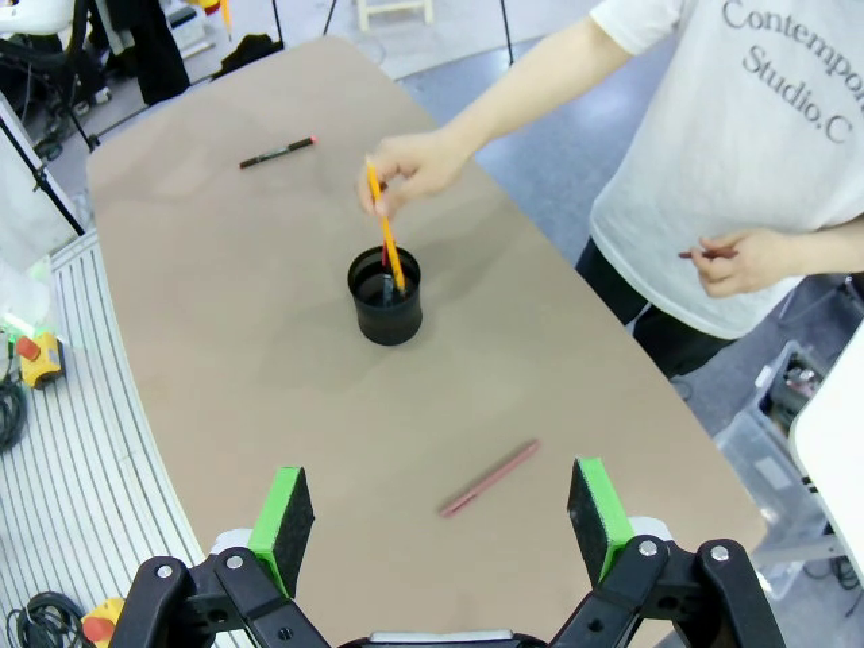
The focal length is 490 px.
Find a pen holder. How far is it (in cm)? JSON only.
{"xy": [388, 316], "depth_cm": 54.5}
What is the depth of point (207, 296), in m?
0.640
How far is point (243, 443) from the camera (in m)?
0.554
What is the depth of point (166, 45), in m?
1.508
